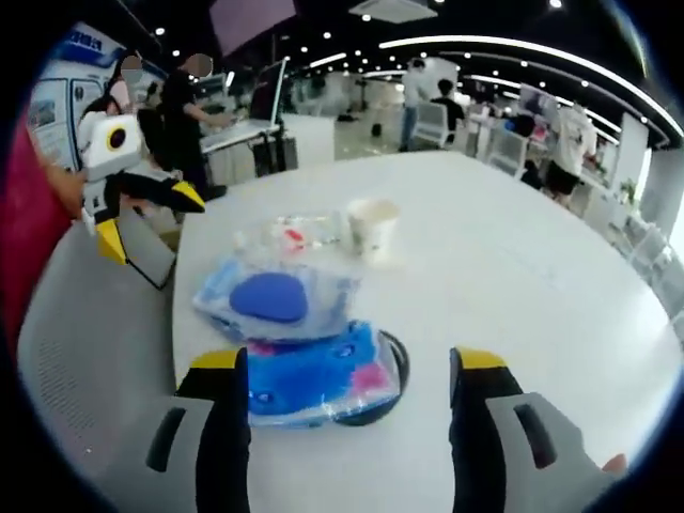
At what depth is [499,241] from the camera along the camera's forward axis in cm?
38.9

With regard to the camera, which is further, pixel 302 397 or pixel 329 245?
pixel 329 245

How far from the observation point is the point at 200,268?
327mm

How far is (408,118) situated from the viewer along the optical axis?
9.939ft

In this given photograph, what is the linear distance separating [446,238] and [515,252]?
0.515 ft

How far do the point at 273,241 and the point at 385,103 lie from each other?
524.2 cm

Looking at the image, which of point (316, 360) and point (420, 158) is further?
point (420, 158)

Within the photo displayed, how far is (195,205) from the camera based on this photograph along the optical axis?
0.628 feet

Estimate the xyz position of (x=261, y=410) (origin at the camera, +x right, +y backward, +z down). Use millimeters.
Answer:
(-67, -137, 125)

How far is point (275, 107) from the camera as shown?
587 millimetres

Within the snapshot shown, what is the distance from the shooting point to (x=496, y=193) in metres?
0.59

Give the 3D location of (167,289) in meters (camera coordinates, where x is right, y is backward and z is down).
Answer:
(-0.306, -0.296, 0.063)

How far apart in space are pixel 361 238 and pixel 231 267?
19.8 centimetres

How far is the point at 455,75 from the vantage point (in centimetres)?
314.1

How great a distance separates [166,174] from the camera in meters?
0.19

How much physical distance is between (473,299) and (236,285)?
0.33 m

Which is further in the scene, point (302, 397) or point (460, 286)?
point (460, 286)

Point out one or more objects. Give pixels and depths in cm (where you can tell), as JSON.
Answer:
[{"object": "cup", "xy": [373, 224], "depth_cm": 29.1}, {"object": "grey chair", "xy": [75, 354]}, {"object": "clear packet", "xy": [289, 236]}, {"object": "blue packet", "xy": [310, 381], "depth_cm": 15.9}, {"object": "dark ring", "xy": [403, 369]}, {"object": "blue-oval packet", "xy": [273, 299], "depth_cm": 26.3}]
